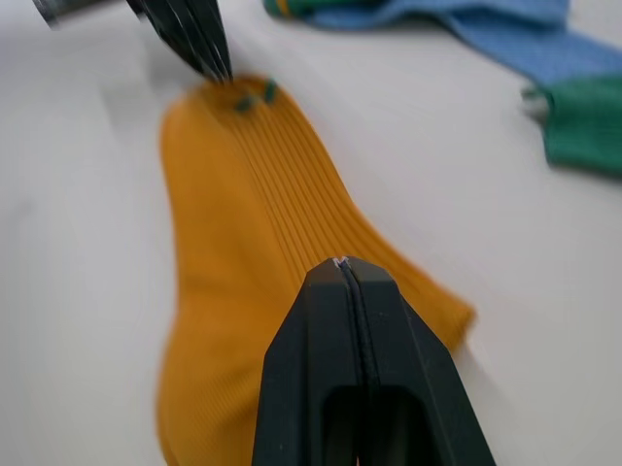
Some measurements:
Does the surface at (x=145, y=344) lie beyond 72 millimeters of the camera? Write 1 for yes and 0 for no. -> 1
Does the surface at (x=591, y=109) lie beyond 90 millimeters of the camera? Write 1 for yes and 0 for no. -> 1
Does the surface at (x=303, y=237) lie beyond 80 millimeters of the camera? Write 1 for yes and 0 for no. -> 1
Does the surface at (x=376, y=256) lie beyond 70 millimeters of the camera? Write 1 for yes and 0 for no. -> 1
